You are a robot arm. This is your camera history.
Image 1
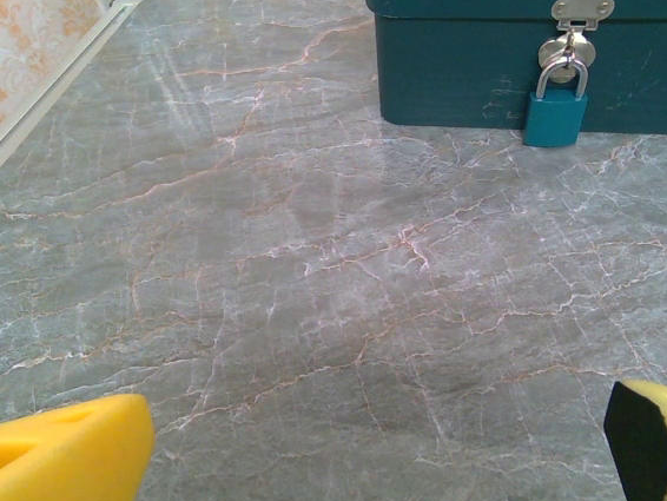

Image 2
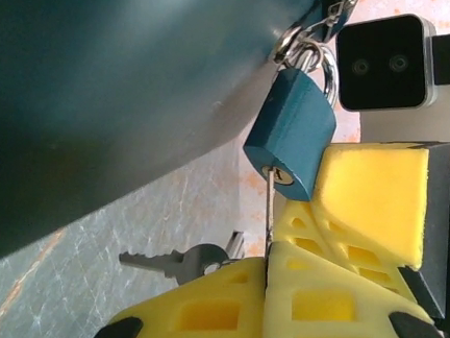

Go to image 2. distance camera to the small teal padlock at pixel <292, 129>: 10 centimeters
